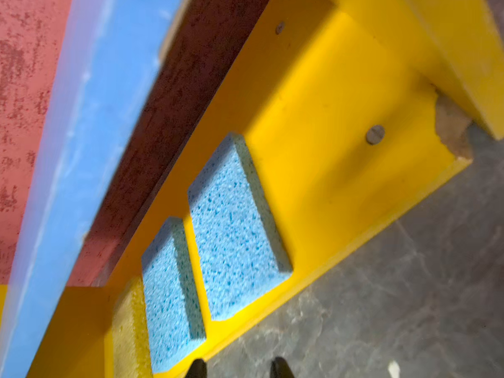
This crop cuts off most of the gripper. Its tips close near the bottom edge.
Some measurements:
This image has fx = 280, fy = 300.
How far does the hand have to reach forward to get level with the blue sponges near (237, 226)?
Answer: 0.114m
